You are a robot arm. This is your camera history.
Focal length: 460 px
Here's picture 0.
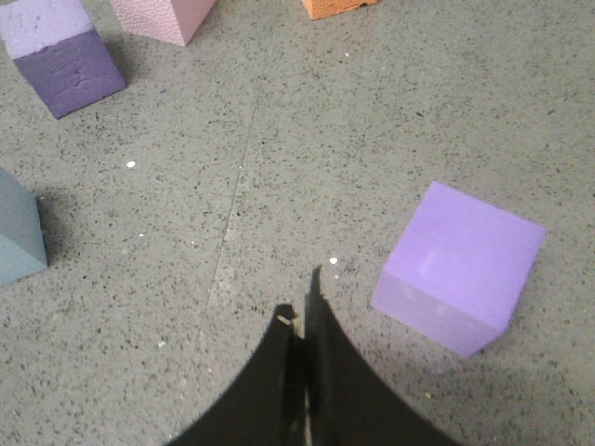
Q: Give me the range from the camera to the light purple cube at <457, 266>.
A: 21.9 cm
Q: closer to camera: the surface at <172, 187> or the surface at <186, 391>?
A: The surface at <186, 391>
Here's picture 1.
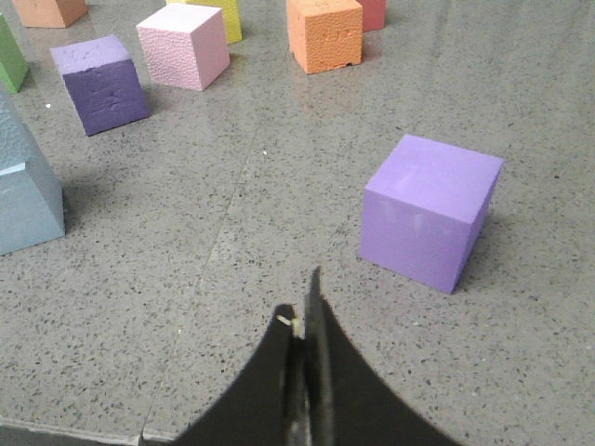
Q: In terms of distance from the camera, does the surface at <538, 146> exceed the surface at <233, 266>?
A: Yes
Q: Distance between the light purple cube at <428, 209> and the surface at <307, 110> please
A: 21.7 cm
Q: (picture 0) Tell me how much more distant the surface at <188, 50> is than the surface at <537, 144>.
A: 6.0 cm
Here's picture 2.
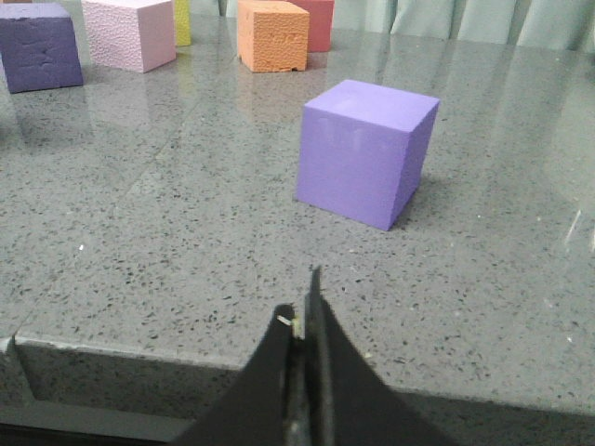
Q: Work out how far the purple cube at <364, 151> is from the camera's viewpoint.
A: 23.8 cm
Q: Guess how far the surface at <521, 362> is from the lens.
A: 18.5 cm
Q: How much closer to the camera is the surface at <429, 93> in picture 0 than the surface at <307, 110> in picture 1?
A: 7.6 cm
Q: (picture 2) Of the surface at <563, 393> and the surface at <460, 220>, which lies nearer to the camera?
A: The surface at <563, 393>
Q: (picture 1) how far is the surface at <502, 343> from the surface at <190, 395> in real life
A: 16.5 cm
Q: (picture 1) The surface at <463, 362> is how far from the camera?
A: 23.9 cm
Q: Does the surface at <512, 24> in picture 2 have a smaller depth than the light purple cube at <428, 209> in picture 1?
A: No
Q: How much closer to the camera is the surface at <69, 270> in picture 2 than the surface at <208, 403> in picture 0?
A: 4.1 cm
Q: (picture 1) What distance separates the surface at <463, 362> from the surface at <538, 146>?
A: 21.2 cm
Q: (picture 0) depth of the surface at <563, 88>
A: 34.5 cm
